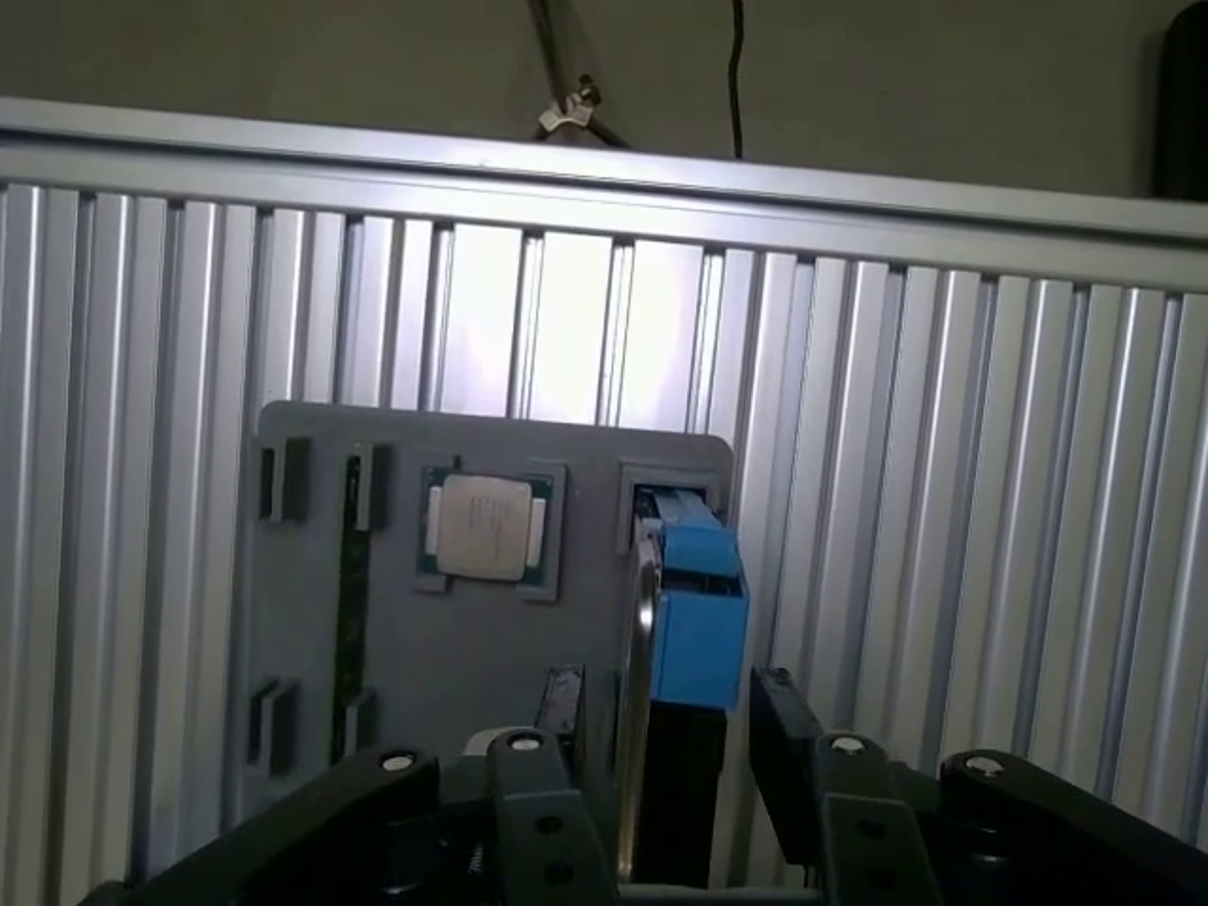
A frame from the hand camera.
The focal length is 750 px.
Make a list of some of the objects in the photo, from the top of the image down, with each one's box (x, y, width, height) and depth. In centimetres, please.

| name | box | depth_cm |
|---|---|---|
| gray plastic tray | [236, 402, 496, 413] | 32.3 |
| blue and black device | [640, 489, 109, 221] | 17.2 |

